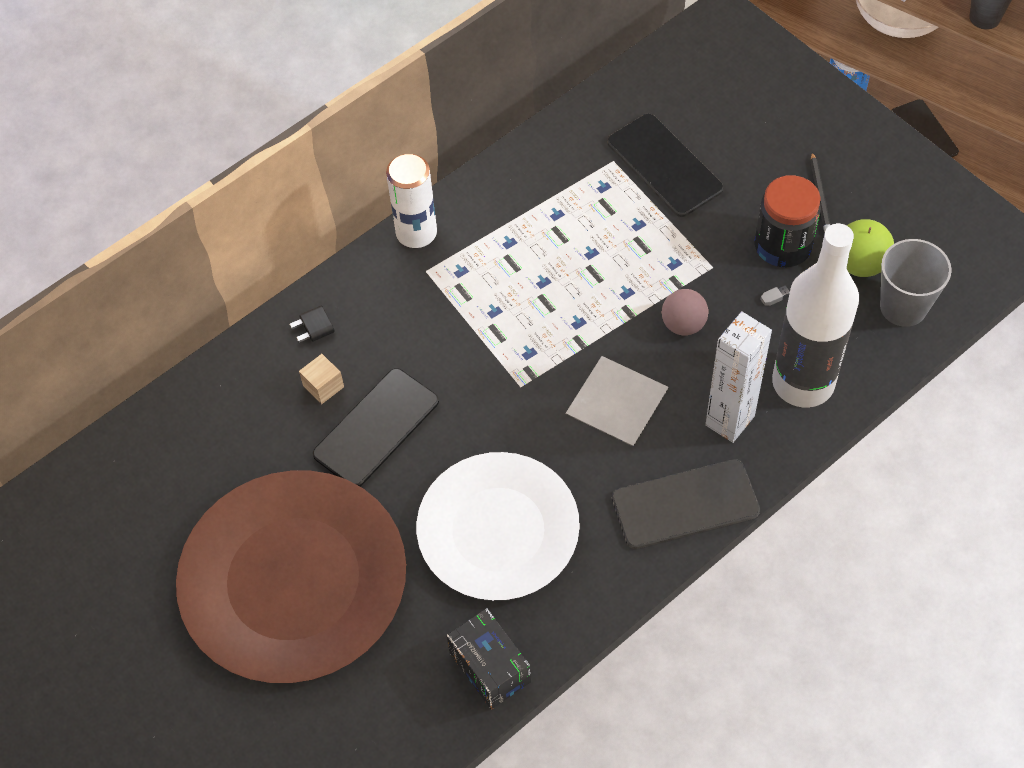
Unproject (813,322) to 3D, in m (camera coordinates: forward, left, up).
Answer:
(1.789, -0.332, 0.068)

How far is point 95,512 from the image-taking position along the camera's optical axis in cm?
190.7

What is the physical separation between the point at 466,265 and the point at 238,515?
437 mm

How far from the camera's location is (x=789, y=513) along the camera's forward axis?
2800 millimetres

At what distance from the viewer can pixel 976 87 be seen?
3008 mm

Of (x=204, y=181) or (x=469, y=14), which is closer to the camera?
(x=469, y=14)

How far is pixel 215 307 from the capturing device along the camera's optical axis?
6.990 feet

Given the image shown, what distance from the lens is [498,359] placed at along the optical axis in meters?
1.994

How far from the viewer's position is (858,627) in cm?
269.2

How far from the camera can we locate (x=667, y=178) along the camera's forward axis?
2115 millimetres

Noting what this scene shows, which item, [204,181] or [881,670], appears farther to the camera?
[204,181]

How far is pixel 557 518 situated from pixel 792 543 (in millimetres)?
1002

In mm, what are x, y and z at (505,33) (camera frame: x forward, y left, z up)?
(2162, 9, 466)

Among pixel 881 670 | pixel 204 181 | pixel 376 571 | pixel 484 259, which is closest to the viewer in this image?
pixel 376 571

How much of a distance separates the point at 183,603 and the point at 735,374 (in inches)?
26.31

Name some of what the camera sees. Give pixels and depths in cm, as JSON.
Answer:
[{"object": "box", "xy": [737, 376], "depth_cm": 180.2}, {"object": "ball", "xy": [685, 312], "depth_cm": 195.9}]

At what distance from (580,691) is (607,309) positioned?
863 millimetres

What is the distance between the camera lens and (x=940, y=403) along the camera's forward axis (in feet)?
9.513
